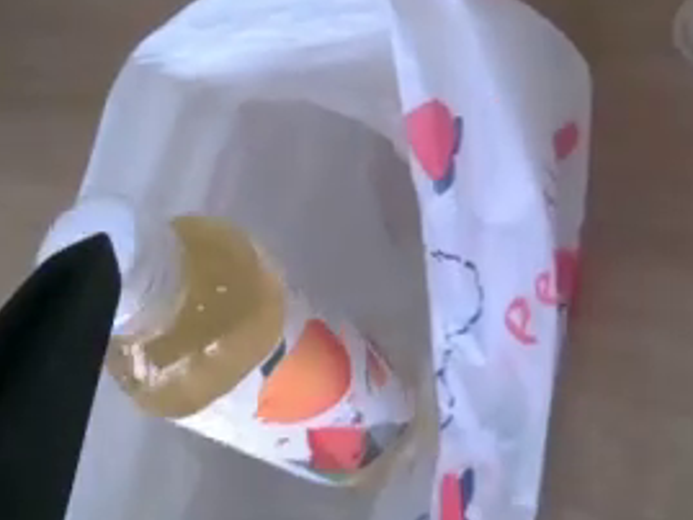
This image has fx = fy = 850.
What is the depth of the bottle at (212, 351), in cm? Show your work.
Real size ≈ 6.0 cm
Edge pixels: (159, 416), (279, 271)
Size in the image = √((279 − 159)² + (416 − 271)²) = 188 px
Distance from the camera = focal length × real size / size in the image = 850 × 6.0 / 188 = 27.1 cm
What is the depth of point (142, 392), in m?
0.264
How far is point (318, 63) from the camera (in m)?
0.348
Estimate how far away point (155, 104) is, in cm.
35.5
